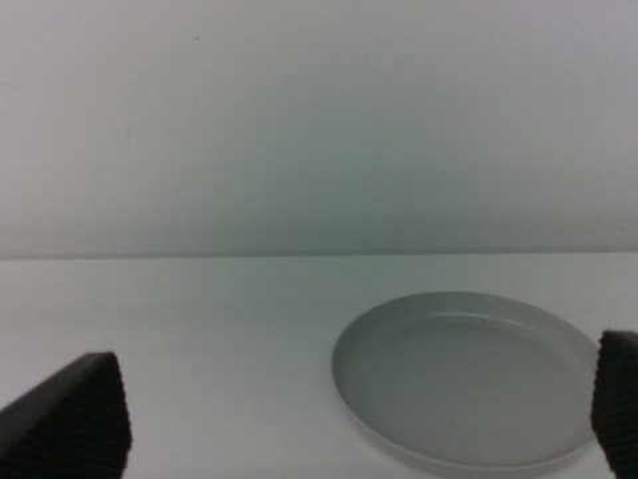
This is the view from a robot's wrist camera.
### How far is the surface at (x=493, y=453) from where the picture was taken?
a: 25.1cm
b: 37.0cm
b

### Find the depth of the surface at (x=166, y=89).
a: 60.4cm
b: 104.6cm
a

### I'd like the distance from the camera to the surface at (x=269, y=313).
a: 37.3cm
b: 52.3cm
b

### Does the surface at (x=562, y=77) fall at a range of less than 32cm from the camera?
a: Yes
b: No
b

### Nearer to camera: the surface at (x=318, y=75), or the surface at (x=452, y=389)?
a: the surface at (x=318, y=75)
b: the surface at (x=452, y=389)
b

